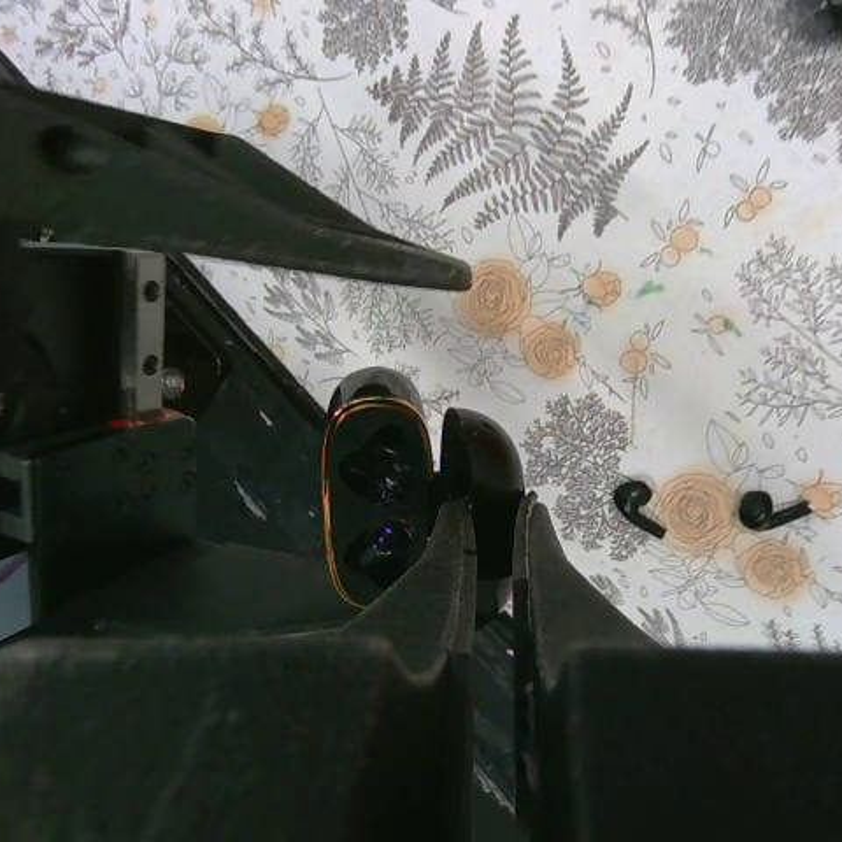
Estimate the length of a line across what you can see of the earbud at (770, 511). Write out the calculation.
Actual span ≈ 3.1 cm
Endpoints: (739, 511), (811, 511)
Span in pixels = 811 - 739 = 72 px
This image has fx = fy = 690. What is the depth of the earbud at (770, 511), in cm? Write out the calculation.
Depth = focal length × actual span / span in pixels = 690 × 3.1 / 72 = 29.7 cm
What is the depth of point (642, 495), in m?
0.323
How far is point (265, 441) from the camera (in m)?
0.415
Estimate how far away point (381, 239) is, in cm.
14.7
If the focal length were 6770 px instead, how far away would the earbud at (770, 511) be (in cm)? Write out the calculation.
Depth = focal length × actual span / span in pixels = 6770 × 3.1 / 72 = 291.5 cm
